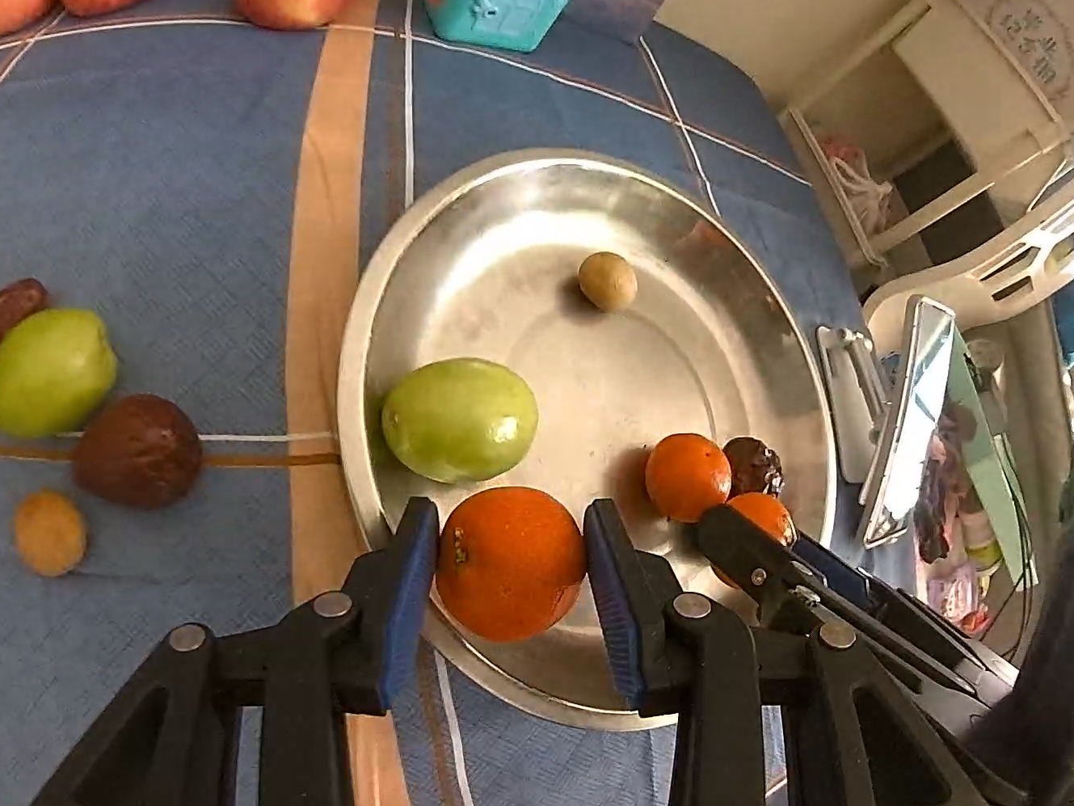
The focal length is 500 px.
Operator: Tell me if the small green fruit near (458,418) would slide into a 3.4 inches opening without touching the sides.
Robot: yes
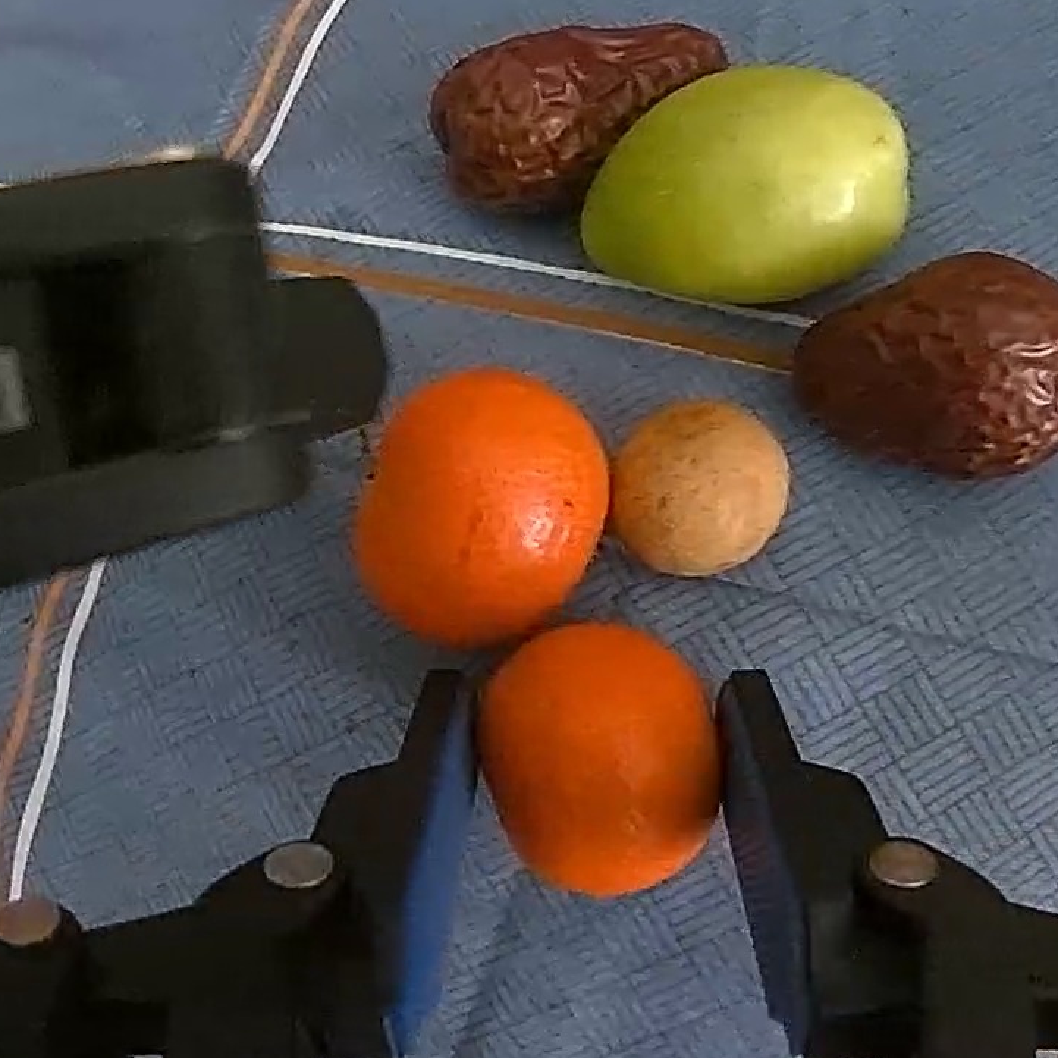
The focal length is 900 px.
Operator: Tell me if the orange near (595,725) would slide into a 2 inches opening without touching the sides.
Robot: yes
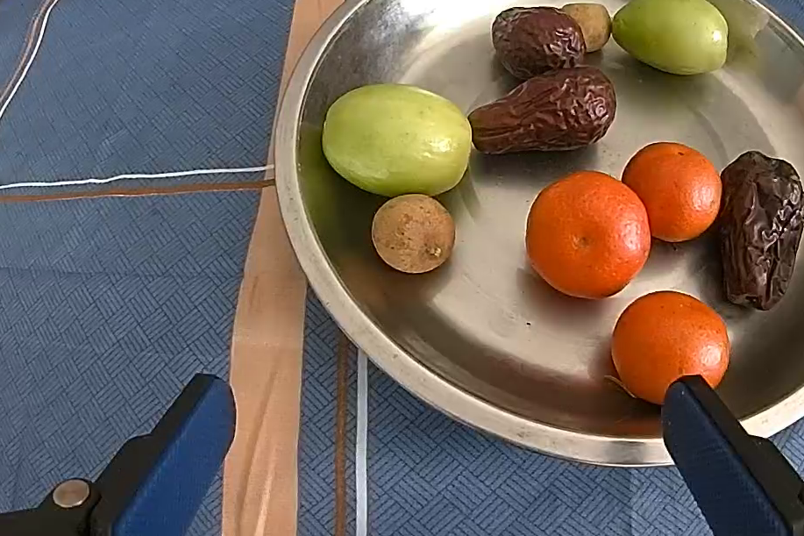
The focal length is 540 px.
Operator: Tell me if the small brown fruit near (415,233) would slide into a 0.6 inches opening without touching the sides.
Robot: no
